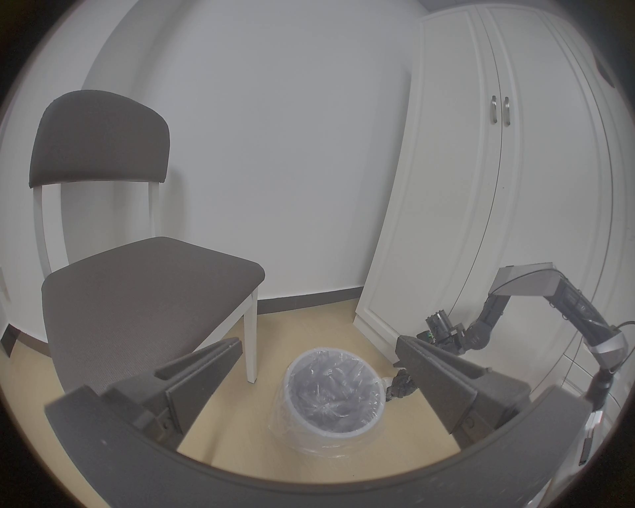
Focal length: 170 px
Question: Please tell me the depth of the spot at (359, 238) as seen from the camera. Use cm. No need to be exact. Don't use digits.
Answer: ninety-six centimetres

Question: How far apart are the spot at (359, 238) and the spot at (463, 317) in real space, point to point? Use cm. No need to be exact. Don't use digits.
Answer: sixty-five centimetres

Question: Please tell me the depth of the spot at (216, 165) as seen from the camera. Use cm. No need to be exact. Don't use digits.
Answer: forty-nine centimetres

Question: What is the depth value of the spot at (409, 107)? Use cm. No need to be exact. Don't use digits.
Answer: fifty-three centimetres

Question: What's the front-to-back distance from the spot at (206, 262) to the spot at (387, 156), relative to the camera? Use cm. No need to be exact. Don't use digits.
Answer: fifty-two centimetres

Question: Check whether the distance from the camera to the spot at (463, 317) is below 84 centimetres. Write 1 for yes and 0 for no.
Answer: 1

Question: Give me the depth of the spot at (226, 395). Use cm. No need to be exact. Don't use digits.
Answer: forty centimetres

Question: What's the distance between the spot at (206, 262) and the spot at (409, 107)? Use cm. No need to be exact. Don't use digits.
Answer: ninety-two centimetres

